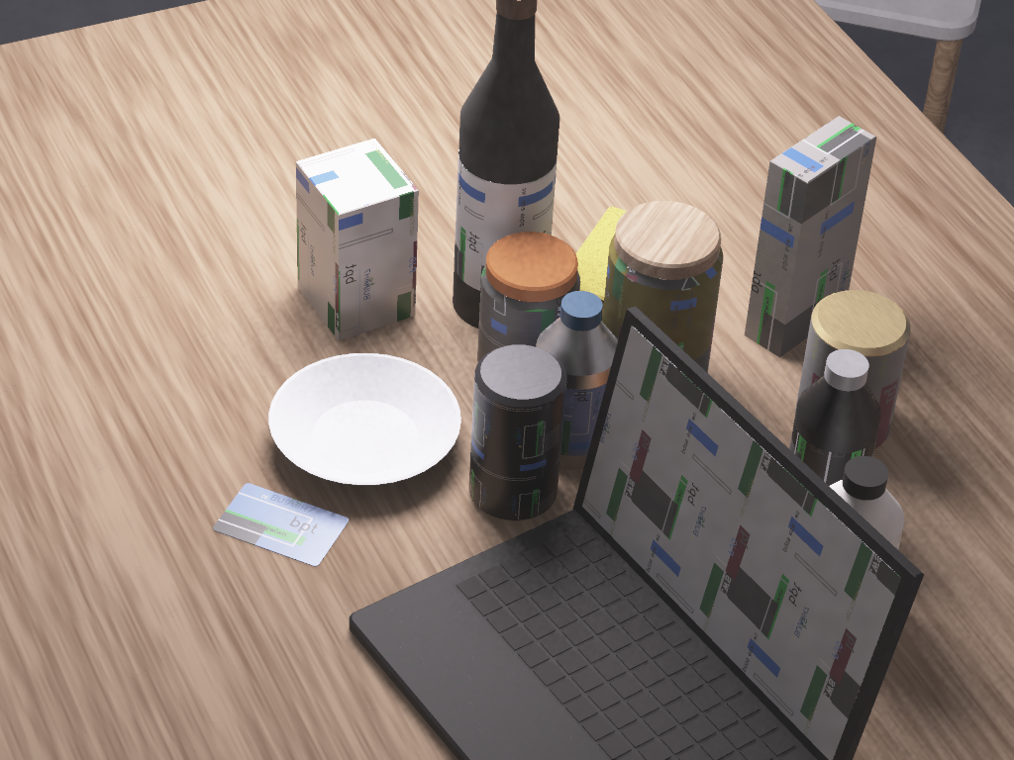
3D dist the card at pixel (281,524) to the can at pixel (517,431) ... 0.2 meters.
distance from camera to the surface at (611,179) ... 2.1 meters.
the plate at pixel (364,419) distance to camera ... 1.9 meters.
